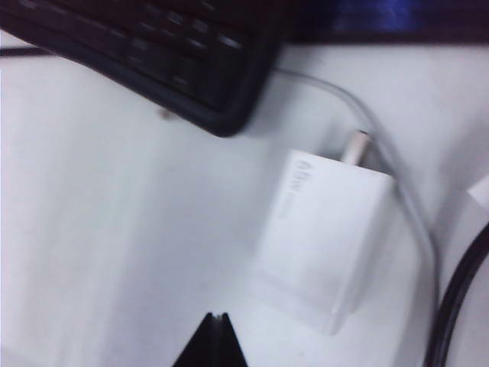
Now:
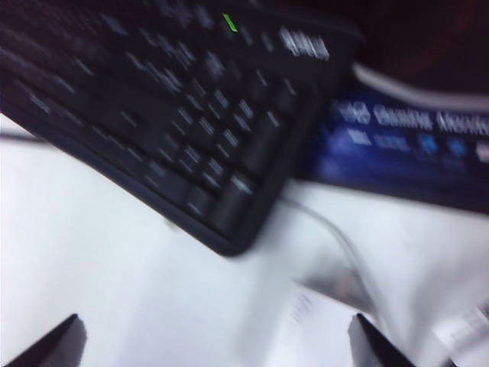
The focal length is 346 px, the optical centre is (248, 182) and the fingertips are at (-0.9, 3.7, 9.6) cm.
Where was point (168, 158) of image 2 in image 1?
[150, 29]
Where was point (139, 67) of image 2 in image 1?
out of view
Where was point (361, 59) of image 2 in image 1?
out of view
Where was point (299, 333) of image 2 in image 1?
[299, 204]
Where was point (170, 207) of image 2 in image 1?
[157, 87]
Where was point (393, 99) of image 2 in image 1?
out of view
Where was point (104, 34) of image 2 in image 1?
out of view
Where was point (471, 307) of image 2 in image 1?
out of view
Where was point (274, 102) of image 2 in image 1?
out of view
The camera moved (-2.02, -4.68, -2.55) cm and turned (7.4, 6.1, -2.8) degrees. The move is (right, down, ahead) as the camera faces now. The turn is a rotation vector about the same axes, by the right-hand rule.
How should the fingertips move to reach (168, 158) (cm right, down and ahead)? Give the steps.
Match in image 1: (150, 29)
Lens distortion: small
With the camera's turn undone = (150, 29) rotated by (-7.4, -6.1, 2.8) degrees = (121, 70)
Shift in y = 70 − 158 = -88 px
Pixels from centre = 70 − 182 = -112 px
Depth = (focal length × move down − pixels from centre × move ahead) / shift = (346 × (-4.68) − (-112) × (-2.55)) / (-88) = (-1619.28 − 285.6) / (-88) = -1904.88 / (-88) = 21.6 cm
Right of the camera = (x − centre x) × depth / focal length = (168 − 248) × 21.6 / 346 = -5.0 cm
Down from the camera = (y − centre y) × depth / focal length = (158 − 182) × 21.6 / 346 = -1.5 cm
Offset = (right, down, depth) − fingertips = (-5.0, -1.5, 21.6) − (-0.9, 3.7, 9.6) = (-4.1, -5.2, 12.0) cm
Would closing now pinch that exact spot? no
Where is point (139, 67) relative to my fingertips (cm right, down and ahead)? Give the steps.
Match in image 1: out of view, so can't triangulate
Estimated depth ≈ 24.6 cm
Right of the camera = (x − centre x) × depth / focal length = (139 − 248) × 24.6 / 346 = -7.7 cm
Down from the camera = (y − centre y) × depth / focal length = (67 − 182) × 24.6 / 346 = -8.2 cm
Offset = (right, down, depth) − fingertips = (-7.7, -8.2, 24.6) − (-0.9, 3.7, 9.6) = (-6.8, -11.9, 15.0) cm
Would closing now pinch that exact spot? no
